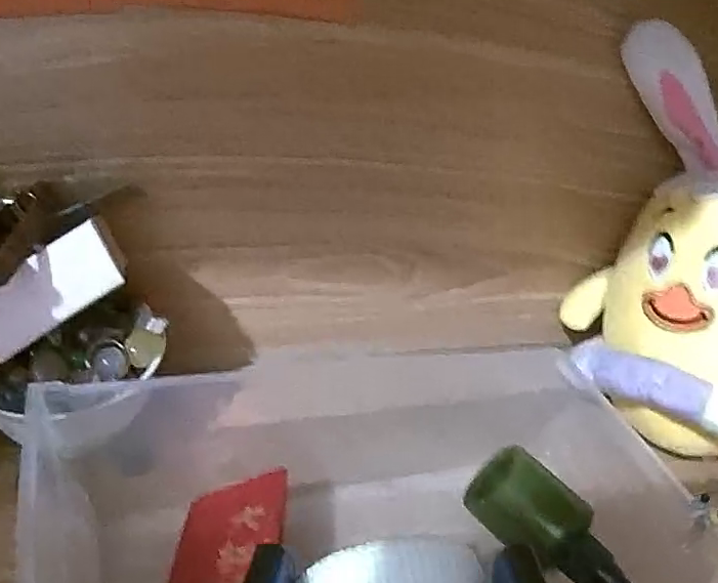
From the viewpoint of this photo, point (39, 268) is 10.2 inches away.
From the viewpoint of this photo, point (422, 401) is 12.0 inches away.
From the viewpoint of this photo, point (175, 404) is 10.1 inches away.
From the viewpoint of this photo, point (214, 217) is 13.8 inches away.
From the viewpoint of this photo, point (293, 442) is 11.4 inches away.
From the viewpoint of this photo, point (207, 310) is 14.8 inches away.
